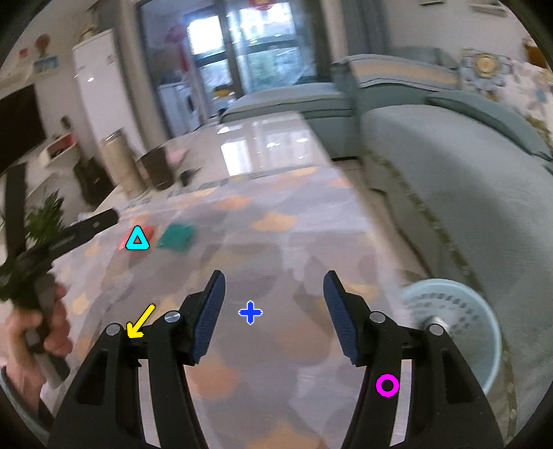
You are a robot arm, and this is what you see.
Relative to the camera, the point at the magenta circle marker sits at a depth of 4.0 cm.
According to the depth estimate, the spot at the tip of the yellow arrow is 6.2 cm from the camera.
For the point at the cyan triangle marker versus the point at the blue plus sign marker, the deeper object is the point at the cyan triangle marker.
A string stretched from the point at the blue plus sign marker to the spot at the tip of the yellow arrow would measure 13.6 cm.
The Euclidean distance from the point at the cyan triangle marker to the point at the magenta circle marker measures 34.9 cm.
